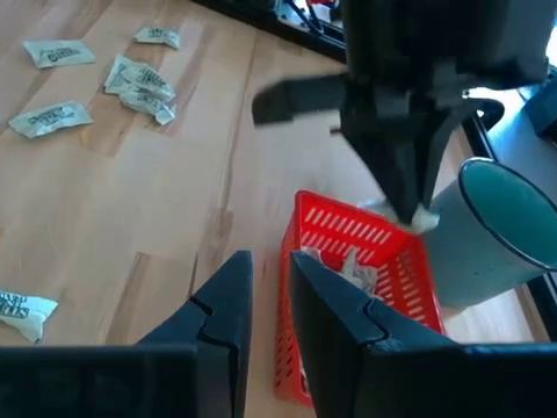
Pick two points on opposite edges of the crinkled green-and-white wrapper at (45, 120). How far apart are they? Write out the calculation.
Physical span ≈ 6.0 cm
Edge pixels: (14, 128), (86, 110)
Apparent span = √((86 - 14)² + (128 - 110)²) = 74 px
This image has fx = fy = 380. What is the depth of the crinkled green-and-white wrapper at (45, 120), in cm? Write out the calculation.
Depth = focal length × physical span / apparent span = 380 × 6.0 / 74 = 30.8 cm
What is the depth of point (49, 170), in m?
0.29
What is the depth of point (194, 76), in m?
0.43
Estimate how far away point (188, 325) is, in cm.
6.5
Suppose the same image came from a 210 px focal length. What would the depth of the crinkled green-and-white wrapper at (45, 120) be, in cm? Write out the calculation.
Depth = focal length × physical span / apparent span = 210 × 6.0 / 74 = 17.0 cm
